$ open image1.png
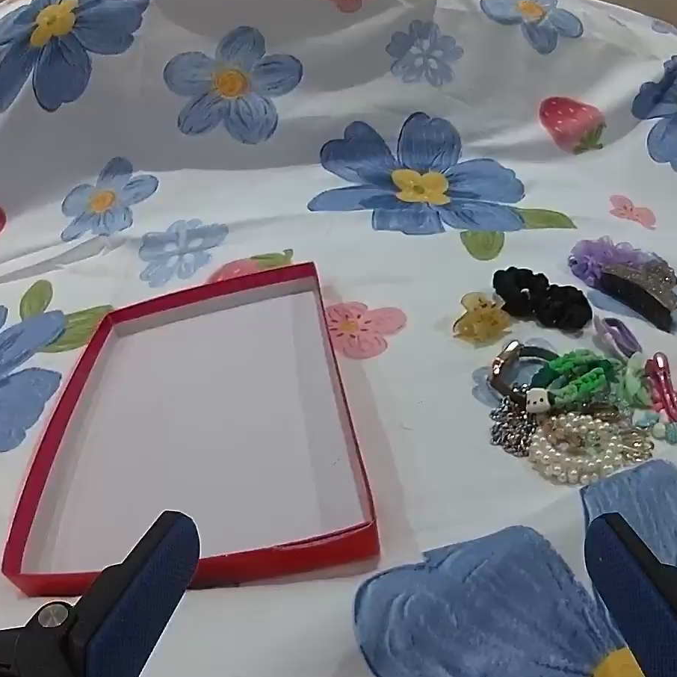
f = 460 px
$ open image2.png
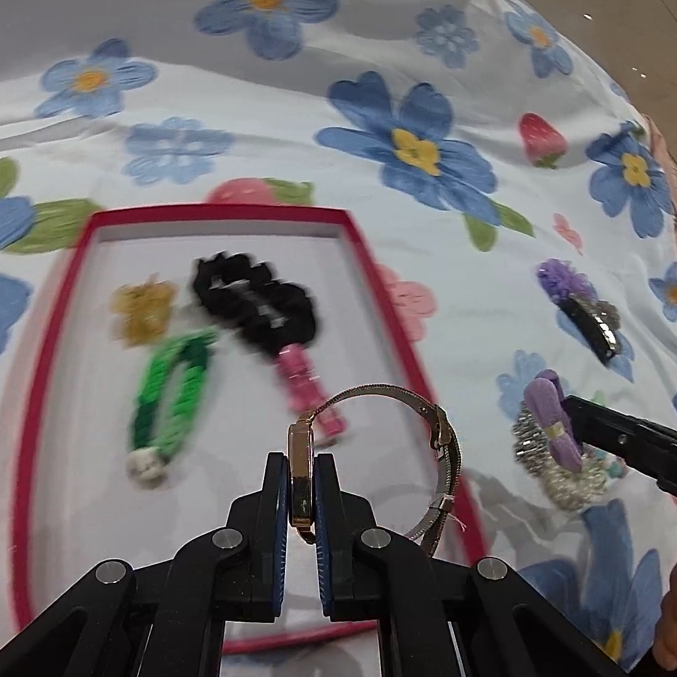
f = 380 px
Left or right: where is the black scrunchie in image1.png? Right.
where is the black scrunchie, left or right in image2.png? Left.
